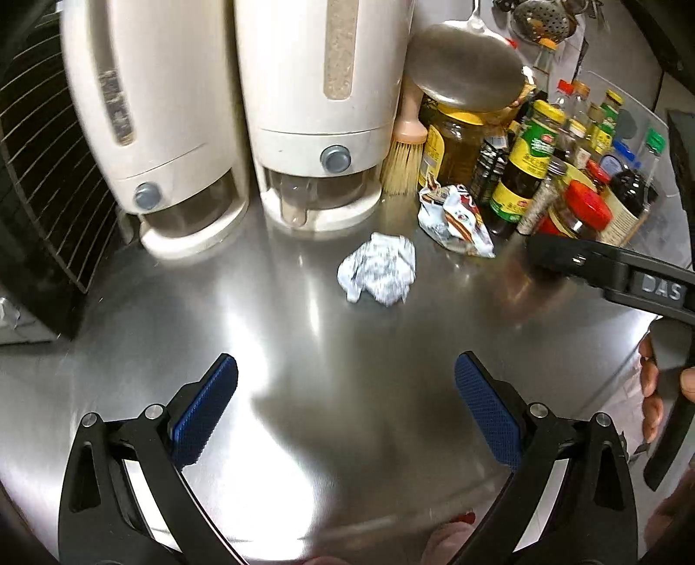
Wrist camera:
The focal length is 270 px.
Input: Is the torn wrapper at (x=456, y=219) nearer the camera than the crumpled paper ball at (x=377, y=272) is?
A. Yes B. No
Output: B. No
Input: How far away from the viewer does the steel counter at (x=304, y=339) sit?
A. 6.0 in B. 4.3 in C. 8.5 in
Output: C. 8.5 in
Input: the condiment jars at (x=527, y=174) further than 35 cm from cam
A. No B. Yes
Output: A. No
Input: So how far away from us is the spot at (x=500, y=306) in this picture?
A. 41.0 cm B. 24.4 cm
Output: B. 24.4 cm
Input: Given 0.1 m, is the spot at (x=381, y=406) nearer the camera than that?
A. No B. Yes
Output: A. No
